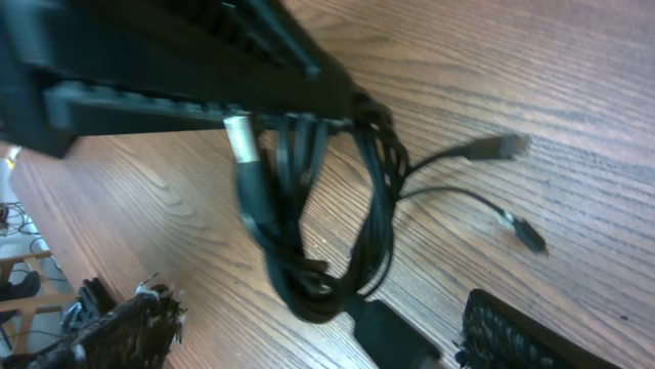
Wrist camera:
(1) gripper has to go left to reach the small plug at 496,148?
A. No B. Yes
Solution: A.
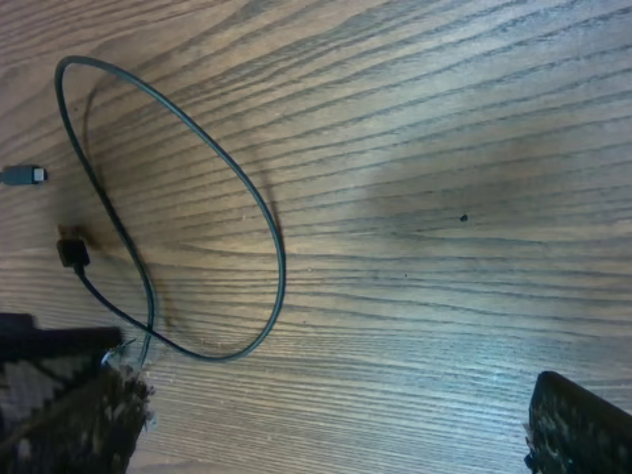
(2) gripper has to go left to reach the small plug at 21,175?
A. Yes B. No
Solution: A.
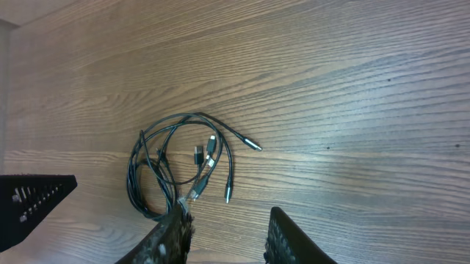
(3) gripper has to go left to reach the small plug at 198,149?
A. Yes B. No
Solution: A.
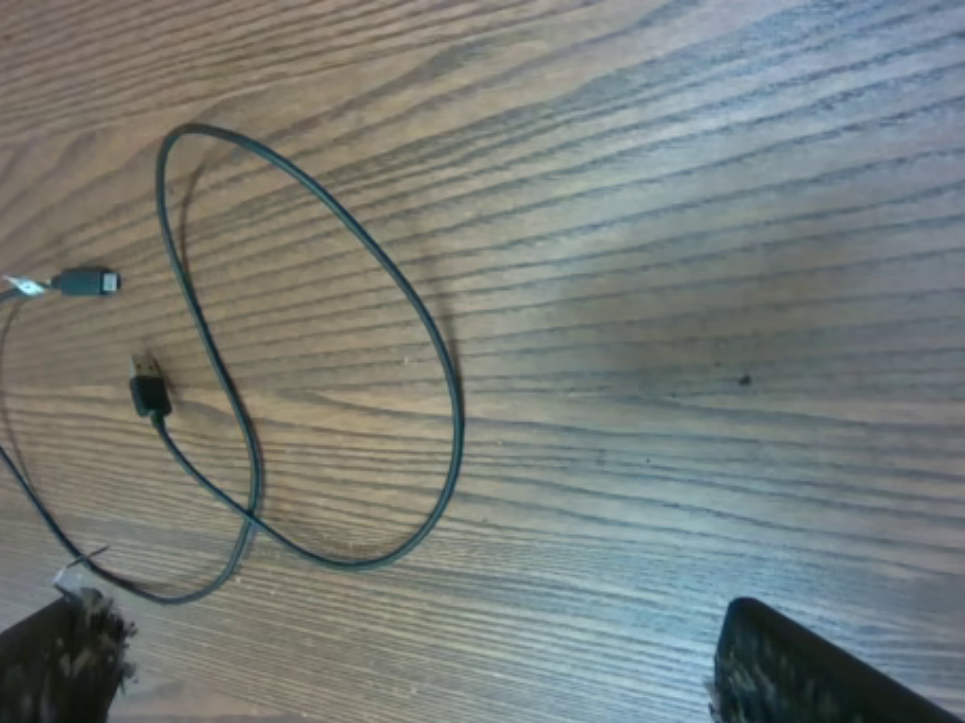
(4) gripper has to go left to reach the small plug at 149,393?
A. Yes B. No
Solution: A.
